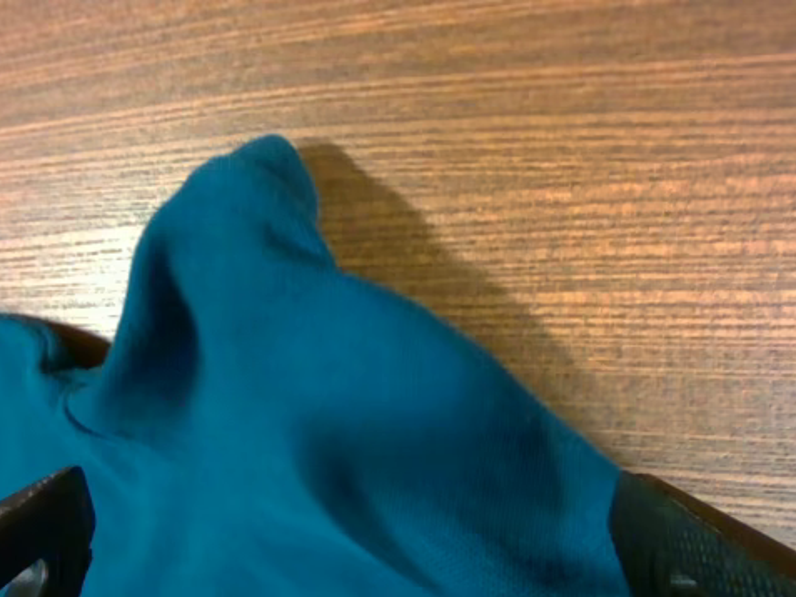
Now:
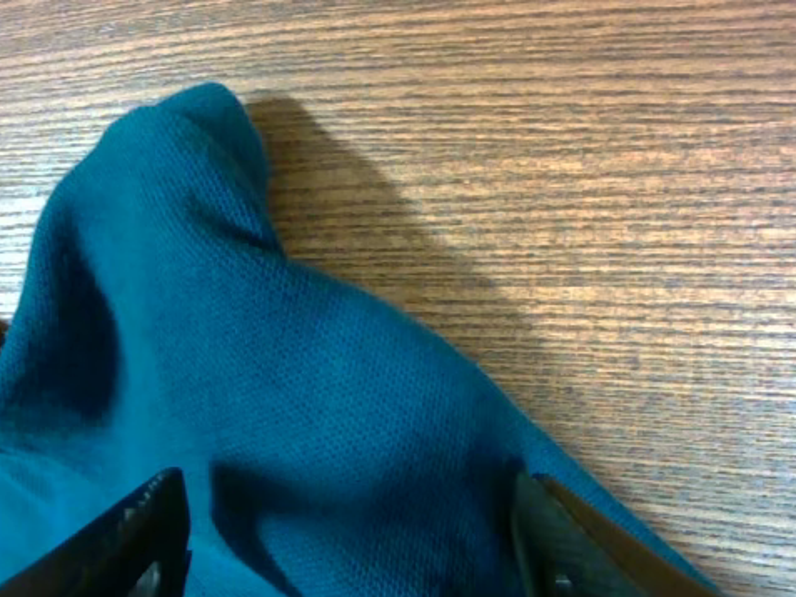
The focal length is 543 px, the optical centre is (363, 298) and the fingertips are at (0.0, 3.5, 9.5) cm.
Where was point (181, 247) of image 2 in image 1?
[258, 266]
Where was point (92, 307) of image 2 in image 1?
[180, 317]
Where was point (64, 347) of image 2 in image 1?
[158, 349]
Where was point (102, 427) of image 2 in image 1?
[183, 417]
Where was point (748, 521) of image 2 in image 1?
[714, 477]
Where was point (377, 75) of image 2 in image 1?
[405, 126]
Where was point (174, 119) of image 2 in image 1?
[248, 165]
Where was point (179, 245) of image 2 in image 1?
[256, 264]
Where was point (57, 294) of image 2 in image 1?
[153, 306]
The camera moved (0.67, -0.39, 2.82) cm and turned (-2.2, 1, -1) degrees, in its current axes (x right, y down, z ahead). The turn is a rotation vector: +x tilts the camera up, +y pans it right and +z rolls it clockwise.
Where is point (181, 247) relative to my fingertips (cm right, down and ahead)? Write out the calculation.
Match in image 1: (258, 266)
Lens distortion: small
Corrected for the turn = (258, 266) rotated by (2.2, -1, 1) degrees = (249, 243)
Shift in x = 249 - 181 = 68 px
Pixels from centre = 249 - 363 = -114 px
Depth = (focal length × move right - pixels from centre × move ahead) / shift = (543 × 0.67 - (-114) × 2.82) / 68 = (363.81 - (-321.48)) / 68 = 685.29 / 68 = 10.1 cm
Right of the camera = (x - centre x) × depth / focal length = (181 - 363) × 10.1 / 543 = -3.4 cm
Down from the camera = (y - centre y) × depth / focal length = (247 - 298) × 10.1 / 543 = -0.9 cm
From the fingertips = (right, down, depth) - fingertips = (-3.4, -0.9, 10.1) - (0.0, 3.5, 9.5) = (-3.4, -4.4, 0.6) cm
Between the fingers? no
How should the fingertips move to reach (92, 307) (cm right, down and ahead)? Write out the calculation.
Match in image 1: (180, 317)
Lens distortion: small
Corrected for the turn = (180, 317) rotated by (2.2, -1, 1) degrees = (169, 293)
Shift in x = 169 - 92 = 77 px
Pixels from centre = 169 - 363 = -194 px
Depth = (focal length × move right - pixels from centre × move ahead) / shift = (543 × 0.67 - (-194) × 2.82) / 77 = (363.81 - (-547.08)) / 77 = 910.89 / 77 = 11.8 cm
Right of the camera = (x - centre x) × depth / focal length = (92 - 363) × 11.8 / 543 = -5.9 cm
Down from the camera = (y - centre y) × depth / focal length = (307 - 298) × 11.8 / 543 = 0.2 cm
From the fingertips = (right, down, depth) - fingertips = (-5.9, 0.2, 11.8) - (0.0, 3.5, 9.5) = (-5.9, -3.3, 2.3) cm
Between the fingers? no
